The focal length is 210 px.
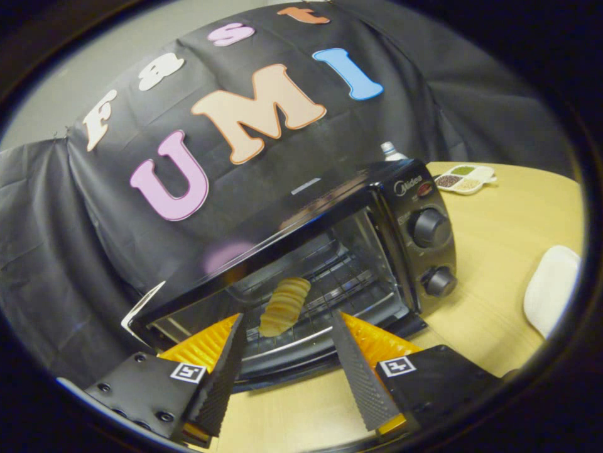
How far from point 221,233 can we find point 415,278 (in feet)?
2.049

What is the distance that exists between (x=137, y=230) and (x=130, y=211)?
0.094 metres

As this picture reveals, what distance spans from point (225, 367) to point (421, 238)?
169 mm

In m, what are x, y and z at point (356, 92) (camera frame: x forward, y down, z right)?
(0.542, -0.528, 0.197)

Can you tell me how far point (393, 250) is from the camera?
163 mm

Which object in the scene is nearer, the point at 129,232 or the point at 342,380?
the point at 342,380

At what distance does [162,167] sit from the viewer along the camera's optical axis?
1.875 feet

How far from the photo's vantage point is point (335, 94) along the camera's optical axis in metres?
0.540

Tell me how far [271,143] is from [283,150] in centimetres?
4.5

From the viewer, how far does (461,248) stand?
27.2 centimetres

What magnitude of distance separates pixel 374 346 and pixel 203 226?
0.682m

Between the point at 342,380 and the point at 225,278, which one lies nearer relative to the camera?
the point at 225,278

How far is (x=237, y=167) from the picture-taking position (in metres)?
0.593

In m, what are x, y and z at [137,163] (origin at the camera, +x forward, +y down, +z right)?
(0.553, -0.284, -0.607)

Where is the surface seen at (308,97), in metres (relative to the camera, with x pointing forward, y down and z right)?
(0.536, -0.471, 0.029)

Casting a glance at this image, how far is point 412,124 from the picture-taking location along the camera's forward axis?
0.604 m

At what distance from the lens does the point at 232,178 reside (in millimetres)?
604

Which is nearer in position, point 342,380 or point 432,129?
point 342,380

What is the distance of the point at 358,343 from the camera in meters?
0.091

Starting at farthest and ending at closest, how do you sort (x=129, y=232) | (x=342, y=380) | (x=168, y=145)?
(x=129, y=232) > (x=168, y=145) > (x=342, y=380)

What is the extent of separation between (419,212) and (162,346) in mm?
283

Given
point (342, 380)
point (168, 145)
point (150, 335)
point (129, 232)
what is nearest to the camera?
point (150, 335)

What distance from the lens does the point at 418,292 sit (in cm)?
17.5
